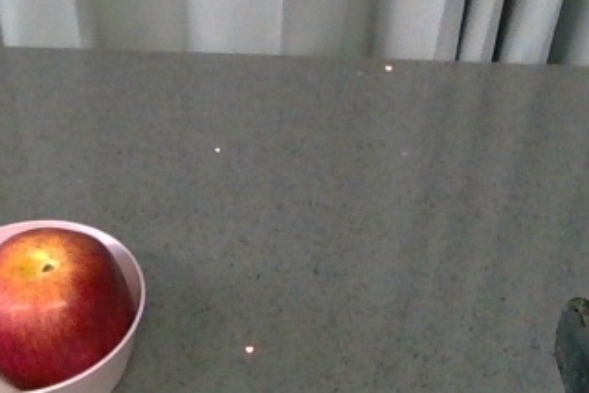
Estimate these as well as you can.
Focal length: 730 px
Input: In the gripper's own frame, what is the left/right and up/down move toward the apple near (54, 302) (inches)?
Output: Left 2.9 inches, down 6.3 inches.
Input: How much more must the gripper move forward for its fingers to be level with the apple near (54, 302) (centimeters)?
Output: 18.5 centimeters.
